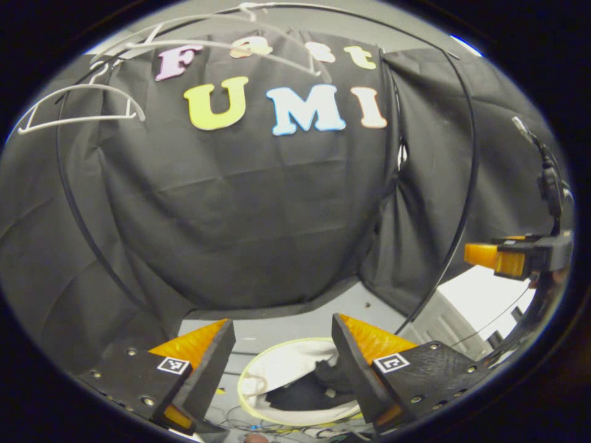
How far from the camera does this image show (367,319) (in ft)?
3.441

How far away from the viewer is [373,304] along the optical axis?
1156mm

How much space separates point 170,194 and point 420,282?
1574 mm

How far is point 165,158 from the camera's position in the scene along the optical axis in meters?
0.732

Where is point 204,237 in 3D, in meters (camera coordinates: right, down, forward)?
(-0.462, 0.094, 0.919)

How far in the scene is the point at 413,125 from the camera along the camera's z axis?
2.869 ft

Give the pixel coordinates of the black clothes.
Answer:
(311, 389)

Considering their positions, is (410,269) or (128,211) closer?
(128,211)

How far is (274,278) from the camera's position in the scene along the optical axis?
111.2 cm

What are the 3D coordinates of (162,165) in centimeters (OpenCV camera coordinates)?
(-62.0, -30.4, 73.7)

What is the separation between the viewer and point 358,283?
1.367 meters

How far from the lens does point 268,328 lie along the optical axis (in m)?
1.039

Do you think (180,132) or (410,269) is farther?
(410,269)

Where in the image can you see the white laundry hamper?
(281, 369)

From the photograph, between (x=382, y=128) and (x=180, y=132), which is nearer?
(x=180, y=132)

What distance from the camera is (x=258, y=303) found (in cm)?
118.0

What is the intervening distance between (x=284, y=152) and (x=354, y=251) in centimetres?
85.3

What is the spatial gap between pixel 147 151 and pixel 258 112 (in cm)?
57.7

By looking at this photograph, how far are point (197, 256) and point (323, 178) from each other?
2.644 feet
